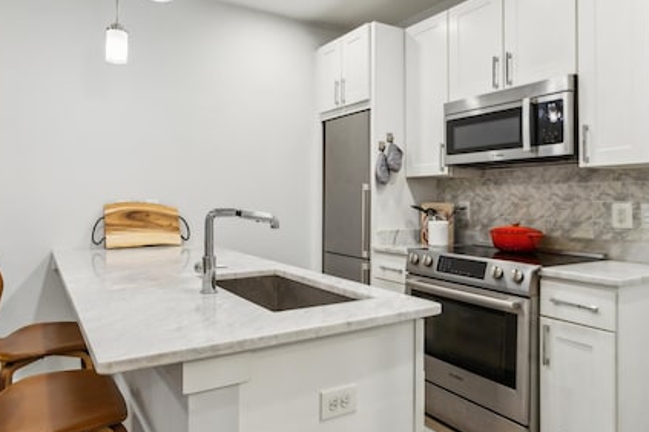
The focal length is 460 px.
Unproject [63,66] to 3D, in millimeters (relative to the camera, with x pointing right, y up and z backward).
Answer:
(-1644, 942, -2730)

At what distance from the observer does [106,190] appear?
290 cm

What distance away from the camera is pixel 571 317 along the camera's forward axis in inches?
86.9

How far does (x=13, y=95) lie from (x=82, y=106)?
0.39 meters

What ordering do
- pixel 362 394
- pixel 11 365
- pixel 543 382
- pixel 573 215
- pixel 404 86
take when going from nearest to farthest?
pixel 362 394 → pixel 11 365 → pixel 543 382 → pixel 573 215 → pixel 404 86

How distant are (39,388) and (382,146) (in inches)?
98.0

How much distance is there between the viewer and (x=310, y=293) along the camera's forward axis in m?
1.86

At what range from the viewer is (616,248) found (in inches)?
103

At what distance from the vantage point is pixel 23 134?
2.62m

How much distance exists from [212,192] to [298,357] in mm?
2298

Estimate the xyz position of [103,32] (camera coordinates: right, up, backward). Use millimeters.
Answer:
(-1446, 1198, -2854)

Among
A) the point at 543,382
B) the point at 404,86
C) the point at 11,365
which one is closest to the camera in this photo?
the point at 11,365

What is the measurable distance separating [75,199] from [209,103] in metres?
1.15

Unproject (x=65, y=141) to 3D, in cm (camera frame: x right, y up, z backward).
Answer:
(-164, 47, -275)

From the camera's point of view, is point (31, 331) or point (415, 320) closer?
point (415, 320)

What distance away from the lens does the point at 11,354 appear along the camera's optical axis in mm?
1705

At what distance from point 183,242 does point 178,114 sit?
2.98ft

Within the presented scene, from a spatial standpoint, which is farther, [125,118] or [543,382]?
[125,118]

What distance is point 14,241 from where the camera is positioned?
8.55 feet

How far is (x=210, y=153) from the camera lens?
3.31 metres

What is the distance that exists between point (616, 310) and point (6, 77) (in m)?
3.34

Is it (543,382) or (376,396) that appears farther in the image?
(543,382)

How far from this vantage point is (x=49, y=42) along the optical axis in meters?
2.68
